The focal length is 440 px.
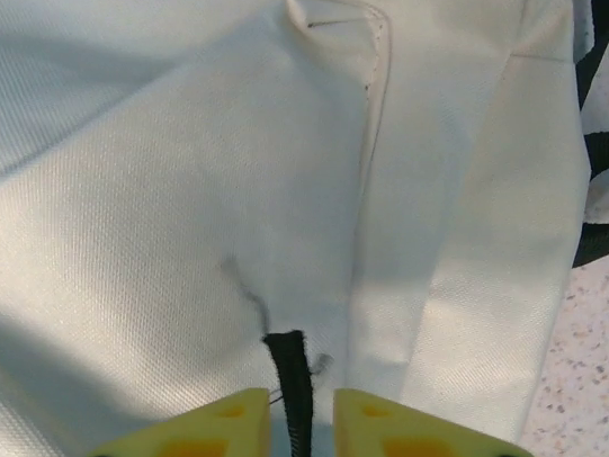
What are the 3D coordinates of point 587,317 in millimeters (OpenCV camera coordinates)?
(126, 40, 196)

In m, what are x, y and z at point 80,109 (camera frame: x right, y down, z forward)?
(-0.079, -0.042, 0.153)

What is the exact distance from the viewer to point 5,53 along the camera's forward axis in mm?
158

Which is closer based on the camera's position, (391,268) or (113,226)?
(113,226)

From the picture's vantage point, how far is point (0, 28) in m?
0.159

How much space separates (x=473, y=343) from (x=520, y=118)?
0.095 metres

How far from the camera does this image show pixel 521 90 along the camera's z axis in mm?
186

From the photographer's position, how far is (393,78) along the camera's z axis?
0.580 ft

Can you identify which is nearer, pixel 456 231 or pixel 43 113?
pixel 43 113

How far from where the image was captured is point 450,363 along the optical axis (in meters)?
0.179

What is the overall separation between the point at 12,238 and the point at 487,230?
0.178 m

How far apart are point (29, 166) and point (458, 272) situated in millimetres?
164

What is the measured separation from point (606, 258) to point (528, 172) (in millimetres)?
57

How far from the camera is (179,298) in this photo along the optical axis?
5.83 inches

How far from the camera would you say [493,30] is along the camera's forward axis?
0.586 feet

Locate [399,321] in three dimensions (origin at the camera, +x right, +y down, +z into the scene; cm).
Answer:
(3.7, 3.7, 17.4)

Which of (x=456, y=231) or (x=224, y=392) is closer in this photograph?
(x=224, y=392)

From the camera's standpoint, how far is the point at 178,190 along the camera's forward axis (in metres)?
0.151

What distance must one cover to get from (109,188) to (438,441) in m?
0.126

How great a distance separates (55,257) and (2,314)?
29 millimetres

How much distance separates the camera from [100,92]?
0.157m
